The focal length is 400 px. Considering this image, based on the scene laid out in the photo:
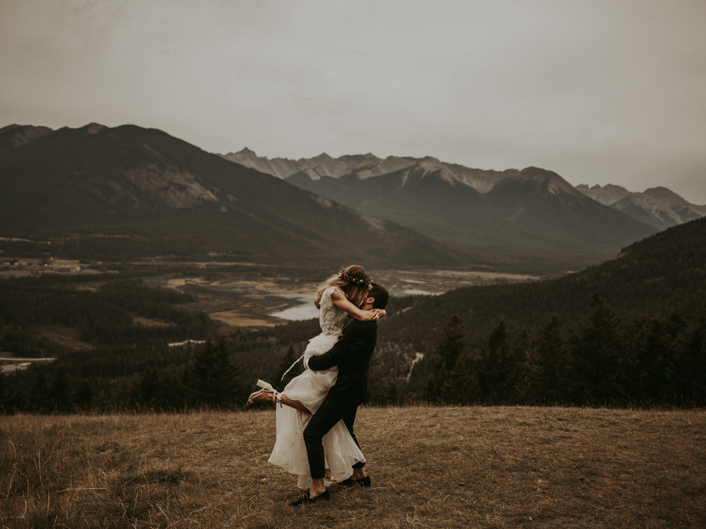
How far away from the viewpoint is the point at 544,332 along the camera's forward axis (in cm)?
3249

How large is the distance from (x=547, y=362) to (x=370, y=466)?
1104 inches

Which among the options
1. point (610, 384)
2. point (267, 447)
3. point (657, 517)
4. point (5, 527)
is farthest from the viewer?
point (610, 384)

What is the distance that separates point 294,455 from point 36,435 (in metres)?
7.31

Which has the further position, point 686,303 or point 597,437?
point 686,303

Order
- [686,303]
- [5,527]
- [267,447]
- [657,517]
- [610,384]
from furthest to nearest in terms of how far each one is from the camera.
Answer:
[686,303] > [610,384] > [267,447] > [657,517] > [5,527]

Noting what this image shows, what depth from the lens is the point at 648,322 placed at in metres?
35.2

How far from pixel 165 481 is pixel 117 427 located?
196 inches

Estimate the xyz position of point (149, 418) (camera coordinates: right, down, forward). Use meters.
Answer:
(-5.85, 4.43, 11.43)

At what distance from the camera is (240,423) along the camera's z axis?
10403mm

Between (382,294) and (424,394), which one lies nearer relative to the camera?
(382,294)

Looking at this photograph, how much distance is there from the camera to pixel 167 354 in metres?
73.1

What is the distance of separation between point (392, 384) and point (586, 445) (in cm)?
3268

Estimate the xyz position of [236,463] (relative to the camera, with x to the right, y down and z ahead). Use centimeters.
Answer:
(-211, 361, 724)

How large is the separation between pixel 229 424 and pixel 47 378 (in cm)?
6445

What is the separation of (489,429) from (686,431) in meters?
3.93

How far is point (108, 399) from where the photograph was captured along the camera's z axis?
3651 centimetres

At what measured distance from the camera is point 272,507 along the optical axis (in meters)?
5.34

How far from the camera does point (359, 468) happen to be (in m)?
6.02

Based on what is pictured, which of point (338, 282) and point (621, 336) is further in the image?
point (621, 336)

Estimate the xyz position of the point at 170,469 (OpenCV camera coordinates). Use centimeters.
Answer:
(-309, 348, 674)

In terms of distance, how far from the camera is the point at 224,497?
569 cm

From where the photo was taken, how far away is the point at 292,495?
19.0 feet
